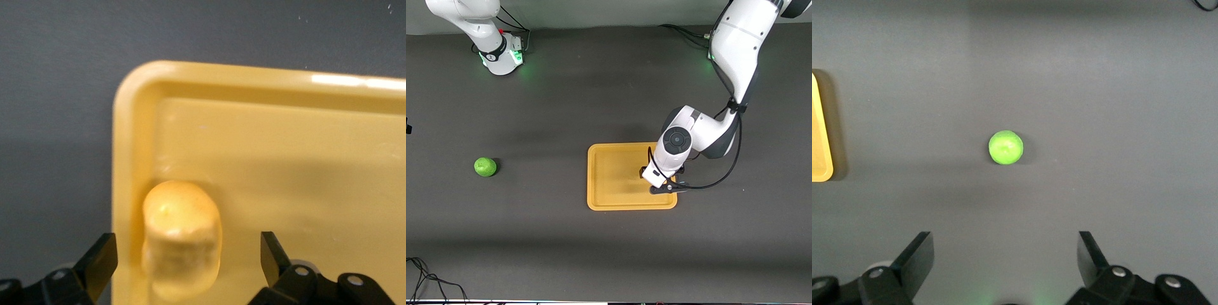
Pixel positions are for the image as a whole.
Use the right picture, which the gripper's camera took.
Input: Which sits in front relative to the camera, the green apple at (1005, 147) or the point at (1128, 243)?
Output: The green apple at (1005, 147) and the point at (1128, 243) differ in depth, and the closer of them is the green apple at (1005, 147).
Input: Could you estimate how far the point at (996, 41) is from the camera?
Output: Seen from the camera, the point at (996, 41) lies at a depth of 51.9 cm.
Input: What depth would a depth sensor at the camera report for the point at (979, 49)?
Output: Seen from the camera, the point at (979, 49) lies at a depth of 52.2 cm.
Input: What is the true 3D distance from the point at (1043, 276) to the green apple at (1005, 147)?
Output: The actual distance between the point at (1043, 276) and the green apple at (1005, 147) is close to 38.1 cm.
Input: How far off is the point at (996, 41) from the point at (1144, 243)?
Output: The Euclidean distance from the point at (1144, 243) to the point at (996, 41) measures 60.6 cm.
